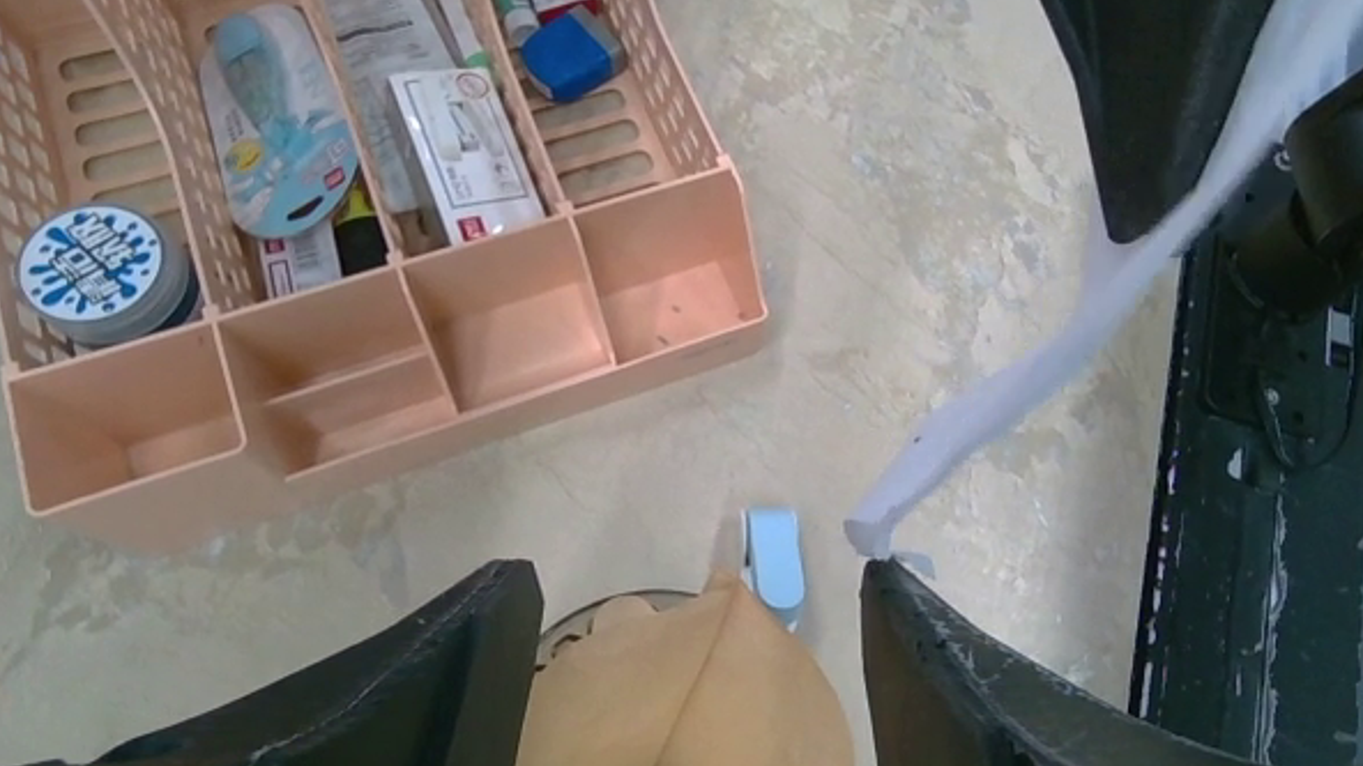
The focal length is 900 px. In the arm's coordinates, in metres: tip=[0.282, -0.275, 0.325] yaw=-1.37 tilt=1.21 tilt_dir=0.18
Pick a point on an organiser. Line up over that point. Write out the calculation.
Organiser: at (261, 410)
Spot straight below the gripper: (678, 685)
Gap right in the image ≈ -0.187 m
Gap up in the image ≈ 0.123 m
Image right, in the arm's axes = (cos(yaw), sin(yaw)) = (cos(-1.37), sin(-1.37)) = (0.199, -0.980)
Image up, in the arm's axes = (-sin(yaw), cos(yaw)) = (0.980, 0.199)
Move = gap right · image right + gap up · image up = -0.187 · (0.199, -0.980) + 0.123 · (0.980, 0.199) = (0.083, 0.208) m
Target = tip + move = (0.282, -0.275) + (0.083, 0.208) = (0.365, -0.067) m
Distance to move = √(0.083² + 0.208²) = 0.224 m
Lined up before the move (within 0.02 m)? 0.224 ≥ 0.02, so no
